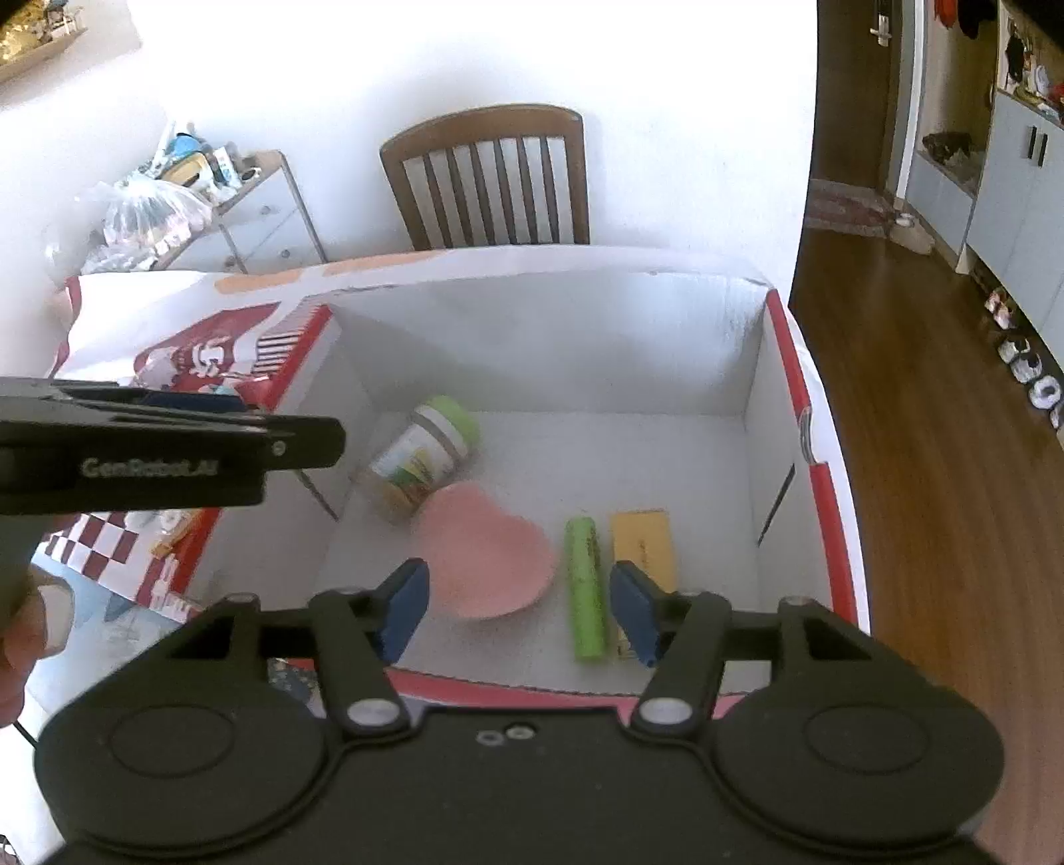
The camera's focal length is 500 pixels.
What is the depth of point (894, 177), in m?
1.761
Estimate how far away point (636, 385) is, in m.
0.309
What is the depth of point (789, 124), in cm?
77.4
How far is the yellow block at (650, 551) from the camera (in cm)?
25.4
